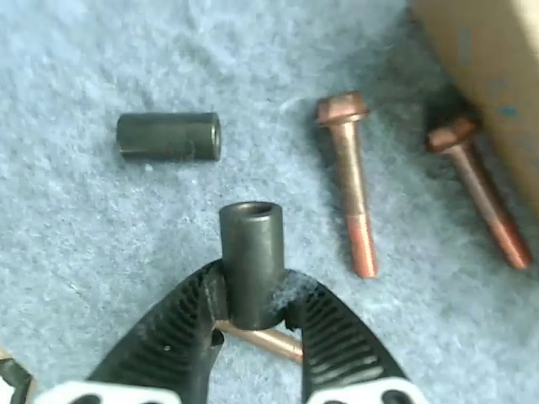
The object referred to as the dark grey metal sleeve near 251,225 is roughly 3.8 cm long.
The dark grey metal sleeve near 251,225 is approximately 1.8 cm in width.
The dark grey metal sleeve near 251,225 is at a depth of 10.6 cm.
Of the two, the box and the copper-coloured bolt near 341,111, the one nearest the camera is the box.
